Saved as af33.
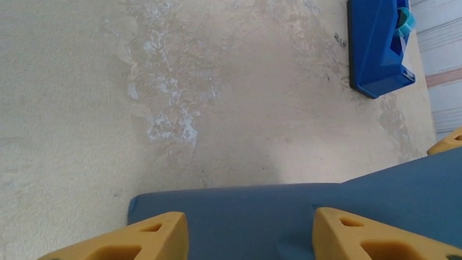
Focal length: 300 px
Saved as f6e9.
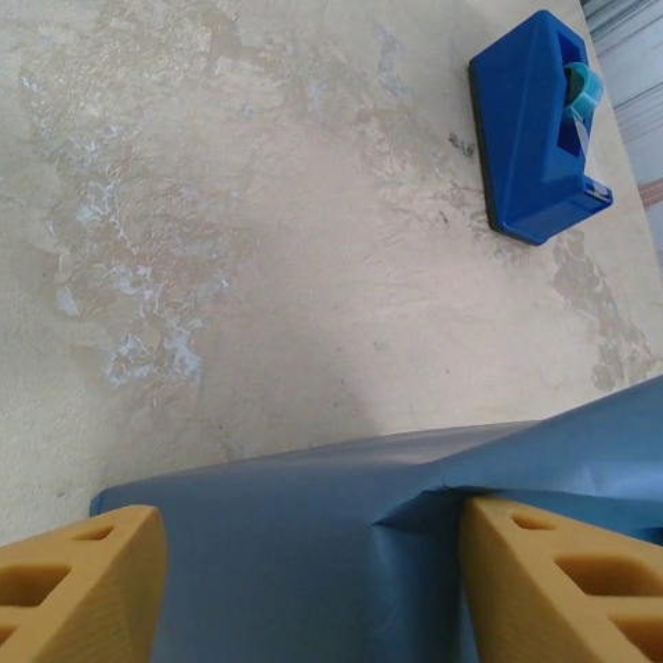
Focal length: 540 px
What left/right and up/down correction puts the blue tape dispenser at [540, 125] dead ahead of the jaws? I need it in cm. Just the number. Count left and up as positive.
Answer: -16.3, +3.6
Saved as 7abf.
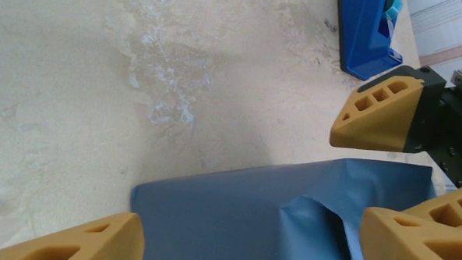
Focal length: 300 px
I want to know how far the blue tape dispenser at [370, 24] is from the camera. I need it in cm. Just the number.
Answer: 41.9
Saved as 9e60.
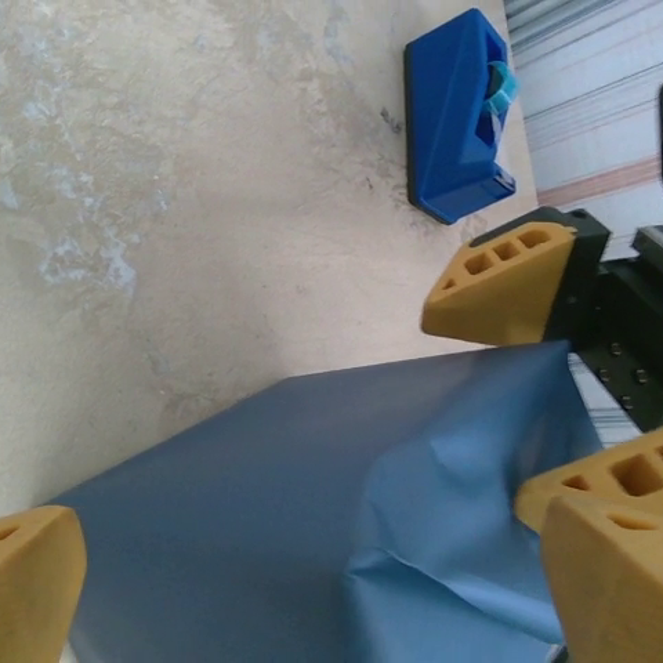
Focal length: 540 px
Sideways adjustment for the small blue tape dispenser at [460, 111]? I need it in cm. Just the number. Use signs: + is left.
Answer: -11.8
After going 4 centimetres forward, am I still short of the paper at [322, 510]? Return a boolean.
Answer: False
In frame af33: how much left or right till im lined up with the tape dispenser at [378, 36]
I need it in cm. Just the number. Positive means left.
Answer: -17.5
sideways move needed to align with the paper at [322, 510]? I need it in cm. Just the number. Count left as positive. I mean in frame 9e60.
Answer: -0.3
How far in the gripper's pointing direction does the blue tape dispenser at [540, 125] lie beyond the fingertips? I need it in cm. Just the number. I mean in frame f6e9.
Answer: 33.1
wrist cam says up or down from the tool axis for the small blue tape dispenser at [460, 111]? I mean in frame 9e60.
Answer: up
